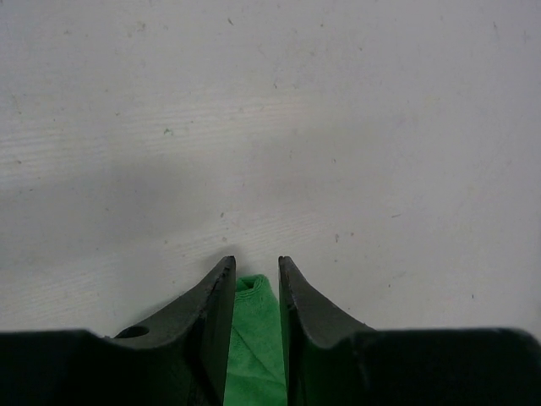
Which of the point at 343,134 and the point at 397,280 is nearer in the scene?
the point at 343,134

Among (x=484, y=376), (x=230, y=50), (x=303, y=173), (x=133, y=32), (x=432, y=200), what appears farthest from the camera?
(x=432, y=200)

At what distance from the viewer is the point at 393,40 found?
0.277 m

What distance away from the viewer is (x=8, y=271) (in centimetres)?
20.5

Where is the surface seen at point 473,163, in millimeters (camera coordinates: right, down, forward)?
(198, -42, 326)

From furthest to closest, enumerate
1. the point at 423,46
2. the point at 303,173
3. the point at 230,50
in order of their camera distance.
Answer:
the point at 423,46, the point at 303,173, the point at 230,50

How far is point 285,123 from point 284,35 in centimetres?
6.4

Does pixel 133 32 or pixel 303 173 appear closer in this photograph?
pixel 133 32

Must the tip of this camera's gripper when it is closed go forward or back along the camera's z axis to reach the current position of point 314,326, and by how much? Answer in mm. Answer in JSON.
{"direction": "back", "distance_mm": 75}

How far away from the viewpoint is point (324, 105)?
0.263m

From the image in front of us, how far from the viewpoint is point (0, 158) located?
19.6 centimetres

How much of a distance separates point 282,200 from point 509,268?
0.287m

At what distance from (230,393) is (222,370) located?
0.594 feet

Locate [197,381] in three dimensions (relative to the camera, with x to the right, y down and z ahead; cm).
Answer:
(-1.7, 3.8, 7.2)

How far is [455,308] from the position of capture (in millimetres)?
345

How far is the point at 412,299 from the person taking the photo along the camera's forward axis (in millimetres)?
323

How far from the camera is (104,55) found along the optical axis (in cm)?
20.7

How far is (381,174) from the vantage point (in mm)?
290

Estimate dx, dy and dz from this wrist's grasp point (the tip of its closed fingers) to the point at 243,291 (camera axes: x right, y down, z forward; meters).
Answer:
(-0.017, 0.040, 0.101)

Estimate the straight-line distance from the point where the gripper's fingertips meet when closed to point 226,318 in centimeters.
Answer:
3.7

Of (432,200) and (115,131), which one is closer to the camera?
(115,131)

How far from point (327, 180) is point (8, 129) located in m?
0.218

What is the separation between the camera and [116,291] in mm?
228

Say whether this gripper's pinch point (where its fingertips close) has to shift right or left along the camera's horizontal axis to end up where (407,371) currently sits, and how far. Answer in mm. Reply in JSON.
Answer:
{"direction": "right", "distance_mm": 21}

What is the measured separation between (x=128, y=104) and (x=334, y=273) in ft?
0.680

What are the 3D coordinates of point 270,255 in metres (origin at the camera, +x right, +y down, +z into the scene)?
(-0.004, 0.039, 0.264)

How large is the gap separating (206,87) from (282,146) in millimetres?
70
